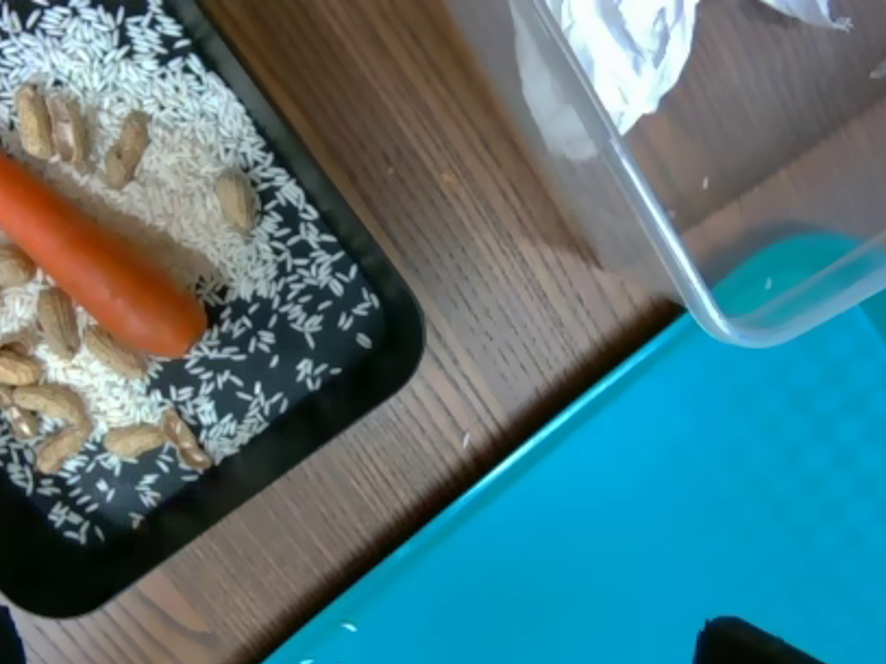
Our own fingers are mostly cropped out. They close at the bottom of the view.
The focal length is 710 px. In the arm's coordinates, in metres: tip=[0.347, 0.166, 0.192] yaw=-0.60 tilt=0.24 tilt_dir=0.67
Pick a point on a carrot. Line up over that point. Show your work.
Carrot: at (44, 229)
Where the gripper would land: (322, 368)
Error right in the picture: about -0.097 m
Error up in the picture: about 0.053 m
Picture right, in the arm's axes = (cos(yaw), sin(yaw)) = (cos(-0.60), sin(-0.60)) = (0.825, -0.565)
Picture up, in the arm's axes = (-sin(yaw), cos(yaw)) = (0.565, 0.825)
Move = error right * picture right + error up * picture up = -0.097 * (0.825, -0.565) + 0.053 * (0.565, 0.825) = (-0.050, 0.099) m
New position = tip + move = (0.347, 0.166) + (-0.050, 0.099) = (0.297, 0.265) m
Distance to move = sqrt((-0.050)^2 + 0.099^2) = 0.111 m
Lined up already (within 0.02 m)? 0.111 >= 0.02, so no
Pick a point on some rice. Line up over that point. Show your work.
Rice: at (173, 207)
Where the gripper would land: (322, 368)
Error right in the picture: about -0.055 m
Error up in the picture: about 0.061 m
Picture right, in the arm's axes = (cos(yaw), sin(yaw)) = (cos(-0.60), sin(-0.60)) = (0.825, -0.565)
Picture up, in the arm's axes = (-sin(yaw), cos(yaw)) = (0.565, 0.825)
Move = error right * picture right + error up * picture up = -0.055 * (0.825, -0.565) + 0.061 * (0.565, 0.825) = (-0.011, 0.081) m
New position = tip + move = (0.347, 0.166) + (-0.011, 0.081) = (0.336, 0.247) m
Distance to move = sqrt((-0.011)^2 + 0.081^2) = 0.082 m
Lined up already (within 0.02 m)? 0.082 >= 0.02, so no
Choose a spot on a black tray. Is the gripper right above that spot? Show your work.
Black tray: at (131, 571)
Where the gripper would land: (322, 368)
Error right in the picture: about -0.077 m
Error up in the picture: about -0.081 m
Picture right, in the arm's axes = (cos(yaw), sin(yaw)) = (cos(-0.60), sin(-0.60)) = (0.825, -0.565)
Picture up, in the arm's axes = (-sin(yaw), cos(yaw)) = (0.565, 0.825)
Move = error right * picture right + error up * picture up = -0.077 * (0.825, -0.565) + (-0.081) * (0.565, 0.825) = (-0.109, -0.023) m
New position = tip + move = (0.347, 0.166) + (-0.109, -0.023) = (0.238, 0.143) m
Distance to move = sqrt((-0.109)^2 + (-0.023)^2) = 0.111 m
Lined up (within 0.02 m)? 0.111 >= 0.02, so no
